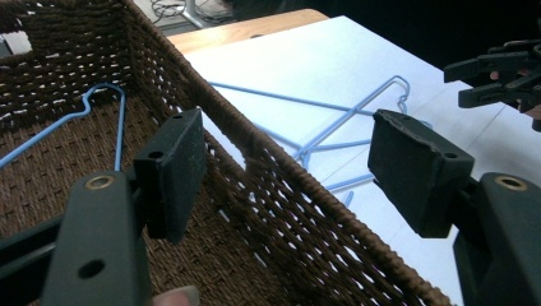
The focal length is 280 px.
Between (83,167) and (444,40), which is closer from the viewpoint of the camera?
(83,167)

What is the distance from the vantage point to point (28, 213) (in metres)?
0.229

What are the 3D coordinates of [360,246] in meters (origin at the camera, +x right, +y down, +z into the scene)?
(0.049, 0.051, 0.148)

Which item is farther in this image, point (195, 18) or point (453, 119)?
point (195, 18)

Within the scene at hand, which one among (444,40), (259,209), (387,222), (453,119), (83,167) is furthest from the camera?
(444,40)

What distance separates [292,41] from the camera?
1.749ft

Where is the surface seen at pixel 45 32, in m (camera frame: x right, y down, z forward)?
(-0.210, -0.113, 0.258)

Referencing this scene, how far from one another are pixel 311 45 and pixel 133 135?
0.381 meters

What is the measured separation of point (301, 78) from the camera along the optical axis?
1.481 ft

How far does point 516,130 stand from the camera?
461 mm

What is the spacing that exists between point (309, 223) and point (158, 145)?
0.397 ft

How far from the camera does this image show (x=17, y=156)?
0.852 feet

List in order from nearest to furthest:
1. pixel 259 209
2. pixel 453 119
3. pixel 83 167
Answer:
pixel 259 209 → pixel 83 167 → pixel 453 119

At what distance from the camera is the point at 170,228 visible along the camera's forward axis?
8.2 cm

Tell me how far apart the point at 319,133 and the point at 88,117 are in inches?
10.88

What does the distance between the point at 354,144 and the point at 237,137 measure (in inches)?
8.32

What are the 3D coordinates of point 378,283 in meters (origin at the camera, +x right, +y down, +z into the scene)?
(0.059, 0.071, 0.148)

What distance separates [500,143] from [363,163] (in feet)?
0.860

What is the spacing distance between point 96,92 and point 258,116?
199 mm

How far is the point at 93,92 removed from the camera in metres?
0.328

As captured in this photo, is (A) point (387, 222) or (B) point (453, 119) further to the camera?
(B) point (453, 119)

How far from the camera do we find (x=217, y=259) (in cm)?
23.2

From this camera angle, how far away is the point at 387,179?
10.3 centimetres
